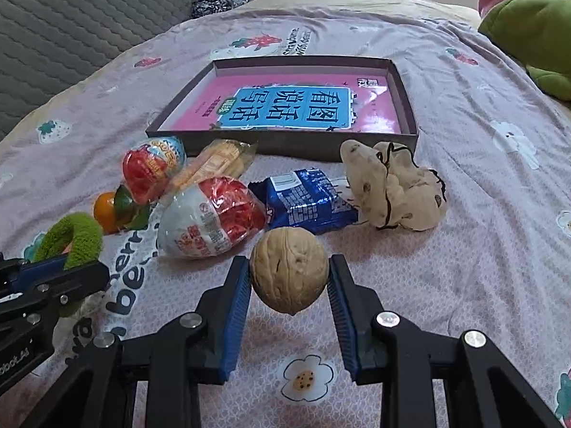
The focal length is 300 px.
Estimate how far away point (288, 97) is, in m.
0.39
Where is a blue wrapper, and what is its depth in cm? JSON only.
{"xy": [302, 197], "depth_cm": 21.3}
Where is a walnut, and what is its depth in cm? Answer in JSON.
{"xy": [289, 260], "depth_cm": 10.7}
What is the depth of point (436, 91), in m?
0.39
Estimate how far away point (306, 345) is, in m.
0.15
